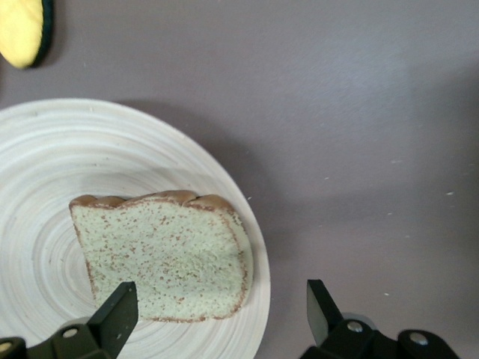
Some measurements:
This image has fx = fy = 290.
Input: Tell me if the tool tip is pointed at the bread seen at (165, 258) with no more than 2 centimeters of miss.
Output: No
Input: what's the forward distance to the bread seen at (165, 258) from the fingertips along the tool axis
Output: It's 7.4 centimeters.
